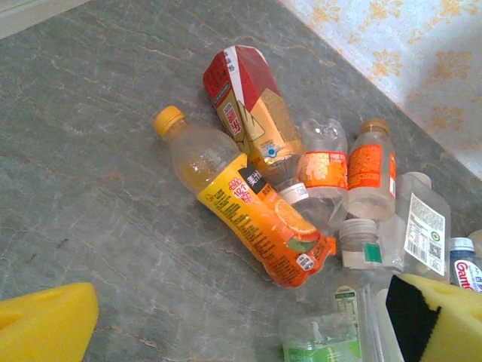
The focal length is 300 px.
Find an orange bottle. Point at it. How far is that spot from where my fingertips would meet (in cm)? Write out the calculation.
Where the fingertips would meet: pixel (241, 291), depth: about 9.4 cm
Orange bottle: pixel (248, 215), depth: about 26.1 cm
Forward = object depth - fingertip depth = 26.1 - 9.4 = 16.7 cm
Right of the fingertips: about 0.9 cm
Down from the fingertips: about -0.5 cm
Total distance = sqrt(forward^2 + right^2 + down^2) = sqrt(16.7^2 + 0.9^2 + (-0.5)^2) = 16.7 cm
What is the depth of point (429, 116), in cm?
52.5
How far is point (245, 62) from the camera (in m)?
0.314
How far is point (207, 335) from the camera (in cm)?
25.7
